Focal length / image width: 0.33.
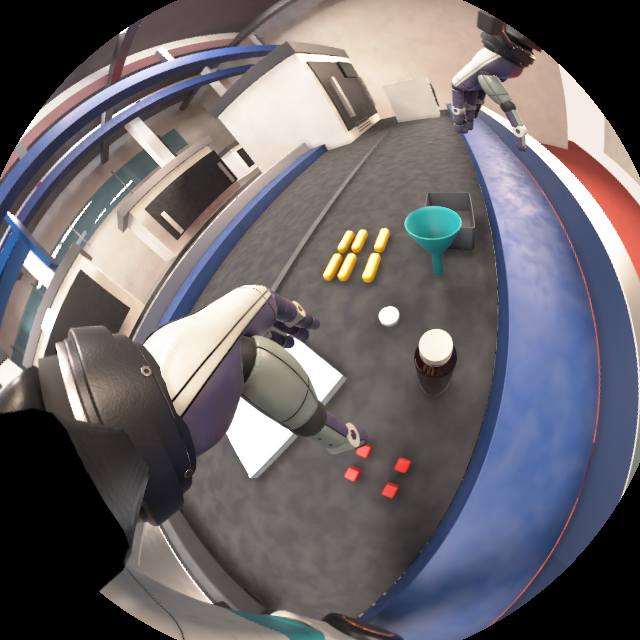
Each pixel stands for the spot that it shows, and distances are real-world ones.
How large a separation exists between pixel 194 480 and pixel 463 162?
52.20 inches

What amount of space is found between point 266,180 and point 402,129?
3.556ft

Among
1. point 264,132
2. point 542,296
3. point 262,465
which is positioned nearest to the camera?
point 542,296

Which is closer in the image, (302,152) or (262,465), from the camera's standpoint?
(262,465)

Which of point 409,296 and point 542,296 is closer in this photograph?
point 542,296

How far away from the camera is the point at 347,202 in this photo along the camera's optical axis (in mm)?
661

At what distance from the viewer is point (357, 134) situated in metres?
1.287

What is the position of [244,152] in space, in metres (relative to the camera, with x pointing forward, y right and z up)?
(3.010, -1.466, 3.252)

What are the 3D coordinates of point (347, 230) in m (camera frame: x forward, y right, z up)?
(0.564, 0.079, 0.256)

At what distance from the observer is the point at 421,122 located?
100.6 centimetres

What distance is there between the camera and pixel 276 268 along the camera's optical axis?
24.91 inches

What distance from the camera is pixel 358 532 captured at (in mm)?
191

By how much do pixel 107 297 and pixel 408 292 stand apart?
7.719 ft

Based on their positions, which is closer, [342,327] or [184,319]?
[184,319]

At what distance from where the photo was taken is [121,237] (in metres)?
2.943

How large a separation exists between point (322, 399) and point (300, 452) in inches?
4.08

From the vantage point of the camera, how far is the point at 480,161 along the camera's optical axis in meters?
0.365

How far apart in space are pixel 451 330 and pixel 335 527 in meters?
0.361

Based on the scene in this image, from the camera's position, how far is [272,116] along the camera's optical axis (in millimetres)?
1159

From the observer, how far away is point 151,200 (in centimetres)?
160.8

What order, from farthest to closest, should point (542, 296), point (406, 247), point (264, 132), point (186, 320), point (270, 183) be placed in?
point (264, 132) → point (270, 183) → point (406, 247) → point (542, 296) → point (186, 320)

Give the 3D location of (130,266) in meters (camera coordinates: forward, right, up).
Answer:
(3.285, -4.259, 1.202)

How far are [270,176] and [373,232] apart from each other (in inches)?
44.59
